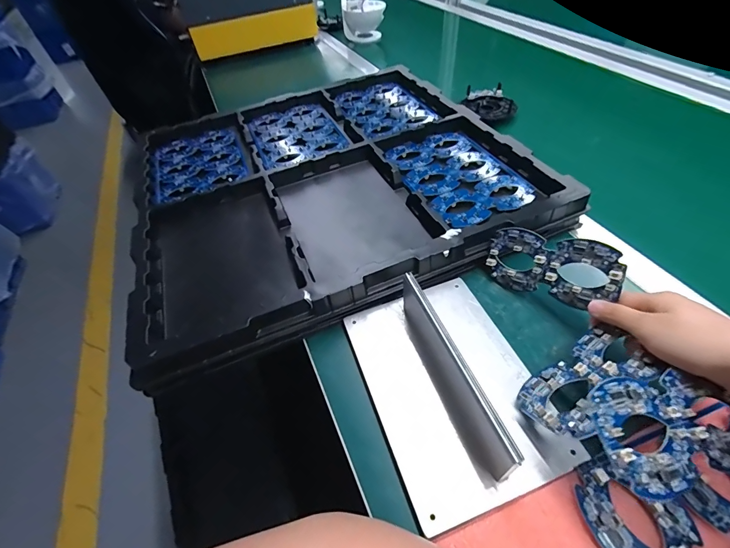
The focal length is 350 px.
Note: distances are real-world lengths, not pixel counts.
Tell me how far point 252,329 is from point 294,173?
0.885 feet

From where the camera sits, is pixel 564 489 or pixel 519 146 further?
pixel 519 146

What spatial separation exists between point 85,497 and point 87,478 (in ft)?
0.17

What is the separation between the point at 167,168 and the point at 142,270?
25.7 cm

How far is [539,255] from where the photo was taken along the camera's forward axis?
35.3 centimetres

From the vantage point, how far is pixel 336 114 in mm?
625

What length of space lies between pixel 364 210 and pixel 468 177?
15.2 cm

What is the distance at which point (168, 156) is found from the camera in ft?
1.96

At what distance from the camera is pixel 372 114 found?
2.083ft

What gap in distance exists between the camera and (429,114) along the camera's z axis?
0.61m

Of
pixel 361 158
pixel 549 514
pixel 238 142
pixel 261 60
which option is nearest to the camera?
pixel 549 514

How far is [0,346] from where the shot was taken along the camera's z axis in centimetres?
127.5

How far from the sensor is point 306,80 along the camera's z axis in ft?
3.25

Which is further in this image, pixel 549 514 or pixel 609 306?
pixel 609 306

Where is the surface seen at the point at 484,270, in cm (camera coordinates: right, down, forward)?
(14.3, -0.5, 42.1)

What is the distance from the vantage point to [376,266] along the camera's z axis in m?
0.37

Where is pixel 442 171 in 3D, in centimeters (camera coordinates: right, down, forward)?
(11.0, -14.6, 50.0)

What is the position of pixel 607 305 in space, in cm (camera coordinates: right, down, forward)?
(21.2, 2.8, 30.7)

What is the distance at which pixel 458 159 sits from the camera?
51.8 centimetres

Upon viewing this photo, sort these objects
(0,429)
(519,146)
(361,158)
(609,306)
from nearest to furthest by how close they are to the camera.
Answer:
1. (609,306)
2. (519,146)
3. (361,158)
4. (0,429)

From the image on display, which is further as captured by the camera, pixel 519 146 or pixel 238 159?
pixel 238 159

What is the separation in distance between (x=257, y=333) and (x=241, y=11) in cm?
92.7

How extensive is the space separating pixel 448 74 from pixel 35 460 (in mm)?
2090
